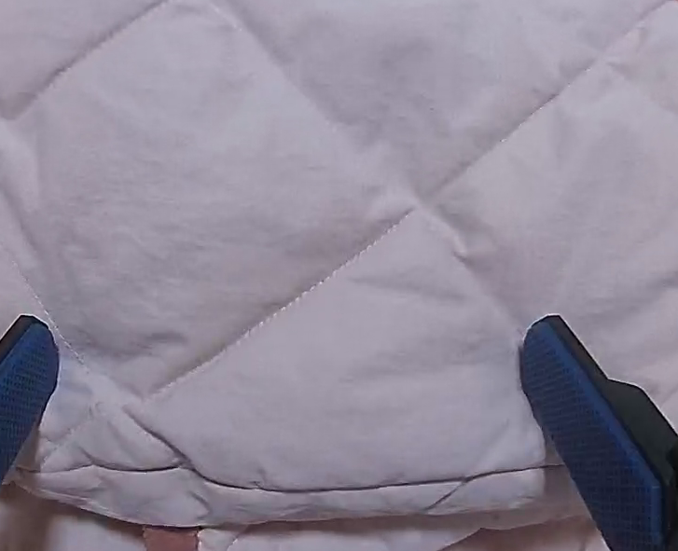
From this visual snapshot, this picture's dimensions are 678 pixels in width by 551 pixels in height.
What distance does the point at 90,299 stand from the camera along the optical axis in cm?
10.5

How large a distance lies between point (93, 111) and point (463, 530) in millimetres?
125

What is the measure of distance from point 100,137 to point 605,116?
12.1 centimetres

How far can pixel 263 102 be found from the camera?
4.69 inches

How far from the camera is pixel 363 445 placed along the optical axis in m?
0.104

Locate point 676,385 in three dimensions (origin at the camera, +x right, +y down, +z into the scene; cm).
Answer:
(7.4, 2.7, 11.0)

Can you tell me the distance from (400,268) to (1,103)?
0.097 m

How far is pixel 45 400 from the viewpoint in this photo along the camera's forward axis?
99 mm

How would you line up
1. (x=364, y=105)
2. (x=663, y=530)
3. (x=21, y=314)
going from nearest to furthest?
(x=663, y=530) → (x=21, y=314) → (x=364, y=105)

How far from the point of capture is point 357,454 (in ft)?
0.341

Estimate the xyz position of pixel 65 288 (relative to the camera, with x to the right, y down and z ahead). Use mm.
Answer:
(-53, 4, 105)

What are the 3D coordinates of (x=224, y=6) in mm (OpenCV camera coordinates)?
(-27, -65, 126)

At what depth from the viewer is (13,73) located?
0.114 m

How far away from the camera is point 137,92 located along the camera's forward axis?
115 millimetres

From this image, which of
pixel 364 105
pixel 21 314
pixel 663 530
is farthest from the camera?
pixel 364 105

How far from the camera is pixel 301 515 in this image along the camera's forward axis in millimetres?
106

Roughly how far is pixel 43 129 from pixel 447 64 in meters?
0.095

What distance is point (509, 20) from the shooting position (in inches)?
5.46

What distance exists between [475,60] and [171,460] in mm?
112

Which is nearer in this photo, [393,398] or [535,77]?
[393,398]

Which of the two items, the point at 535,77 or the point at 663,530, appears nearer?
the point at 663,530

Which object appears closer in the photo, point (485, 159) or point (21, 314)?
point (21, 314)
